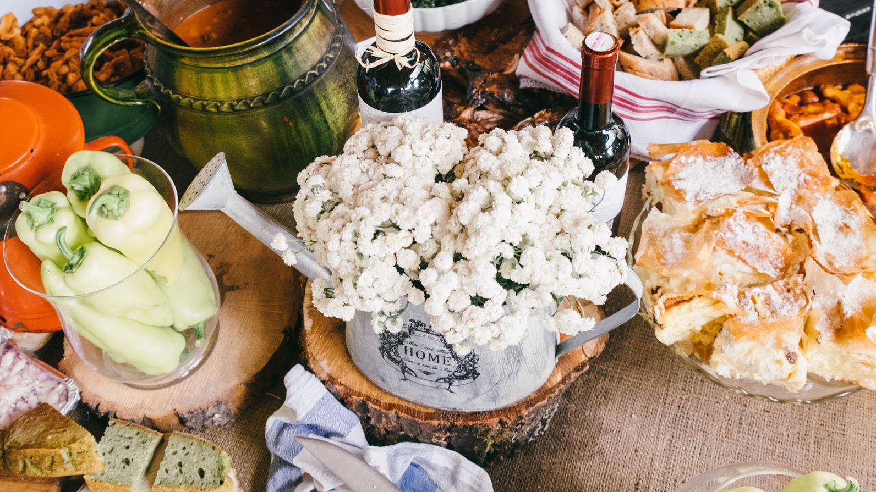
est. distance the white flower bouquet @ (460, 230) to the red striped tea towel @ (672, 97)	14.8 in
the metal watering can z distance from camera	29.3 in
length estimate for the white flower bouquet	9.8 in
